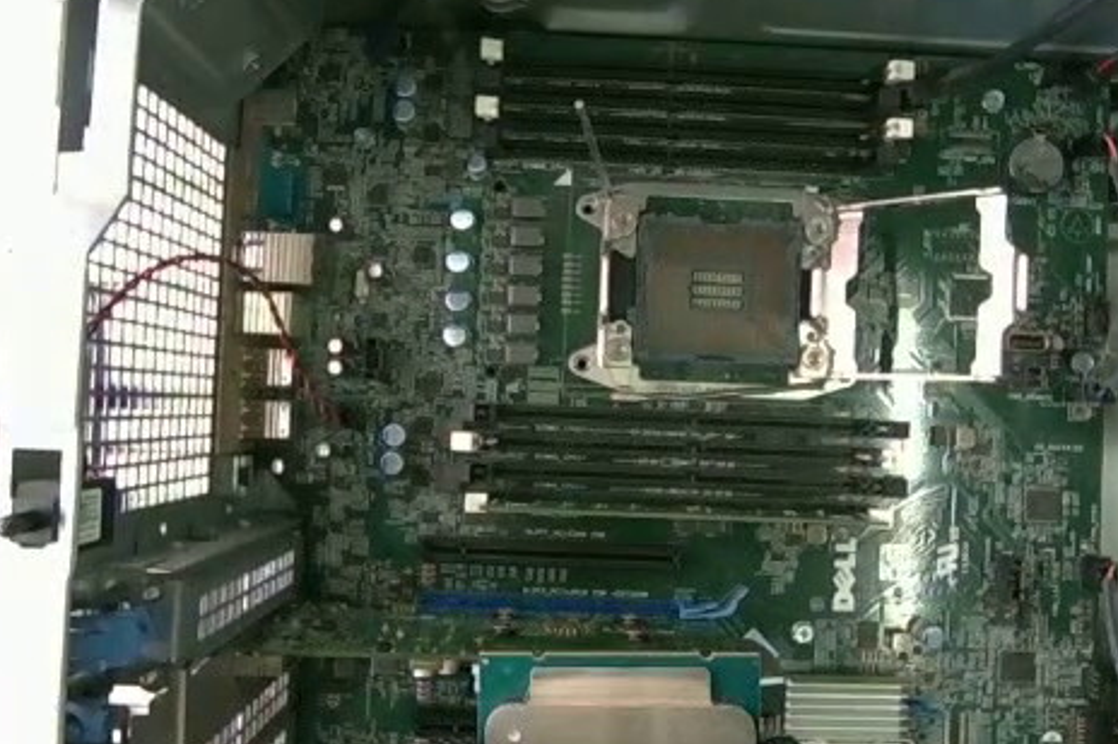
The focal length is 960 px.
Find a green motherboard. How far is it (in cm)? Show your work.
Position in the image: (699, 343)
Edges: (248, 439), (1099, 455)
Size in pixels = √((1099 - 248)² + (455 - 439)²) = 851 px
Physical size ≈ 30.4 cm
Depth = focal length × physical size / size in pixels = 960 × 30.4 / 851 = 34.3 cm
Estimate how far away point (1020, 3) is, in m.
0.306
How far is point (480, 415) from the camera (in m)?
0.333
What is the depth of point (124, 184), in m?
0.207
